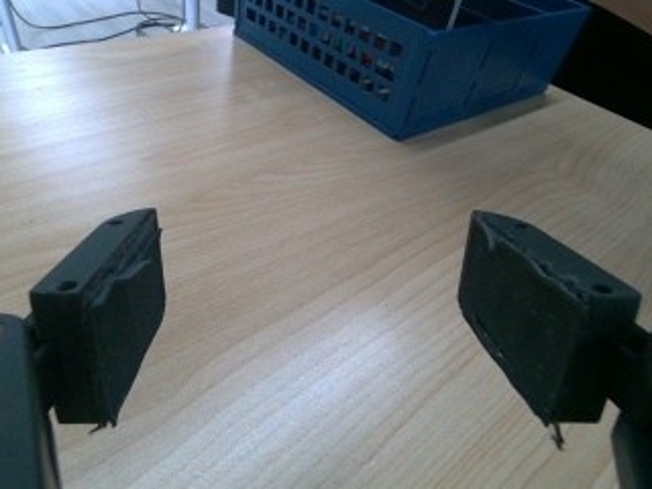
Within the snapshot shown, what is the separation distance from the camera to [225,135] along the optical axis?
33.8 centimetres

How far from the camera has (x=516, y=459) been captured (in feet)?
0.643

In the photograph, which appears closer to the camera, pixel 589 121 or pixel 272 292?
pixel 272 292

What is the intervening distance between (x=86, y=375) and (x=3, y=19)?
1.915 meters

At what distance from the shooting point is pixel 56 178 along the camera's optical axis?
0.268 meters

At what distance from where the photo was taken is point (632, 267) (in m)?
0.309

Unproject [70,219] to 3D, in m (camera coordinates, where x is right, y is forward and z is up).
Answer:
(-0.149, 0.245, 0.015)

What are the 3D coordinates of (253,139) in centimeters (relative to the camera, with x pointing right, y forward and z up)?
(-5.7, 34.0, 8.1)

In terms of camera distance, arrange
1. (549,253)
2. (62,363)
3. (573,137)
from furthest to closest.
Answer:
1. (573,137)
2. (549,253)
3. (62,363)

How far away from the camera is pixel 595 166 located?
1.332 ft

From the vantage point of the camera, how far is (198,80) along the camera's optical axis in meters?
0.397

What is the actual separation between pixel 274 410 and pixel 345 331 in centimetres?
5.7

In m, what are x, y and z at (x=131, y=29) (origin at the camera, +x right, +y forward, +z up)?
(-0.839, 1.827, 0.928)

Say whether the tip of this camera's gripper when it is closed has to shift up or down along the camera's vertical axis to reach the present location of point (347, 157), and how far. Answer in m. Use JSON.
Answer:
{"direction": "up", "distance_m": 0.069}

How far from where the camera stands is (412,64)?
1.109 ft

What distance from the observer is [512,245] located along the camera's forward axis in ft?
0.303

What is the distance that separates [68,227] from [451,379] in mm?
221

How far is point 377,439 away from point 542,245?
13.0 centimetres

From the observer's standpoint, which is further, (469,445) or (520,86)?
(520,86)

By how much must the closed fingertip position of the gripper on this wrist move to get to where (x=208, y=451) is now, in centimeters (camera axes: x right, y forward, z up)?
(-4.6, 6.0, -8.0)

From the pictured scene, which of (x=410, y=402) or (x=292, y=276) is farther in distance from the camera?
(x=292, y=276)

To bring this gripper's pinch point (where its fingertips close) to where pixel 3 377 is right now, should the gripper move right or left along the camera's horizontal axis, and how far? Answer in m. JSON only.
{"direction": "left", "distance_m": 0.043}

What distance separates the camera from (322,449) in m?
0.182

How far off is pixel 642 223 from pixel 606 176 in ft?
0.196

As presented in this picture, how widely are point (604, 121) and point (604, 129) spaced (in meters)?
0.020

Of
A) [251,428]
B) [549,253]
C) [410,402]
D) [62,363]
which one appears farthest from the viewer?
[410,402]

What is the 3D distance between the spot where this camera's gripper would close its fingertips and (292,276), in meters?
0.137
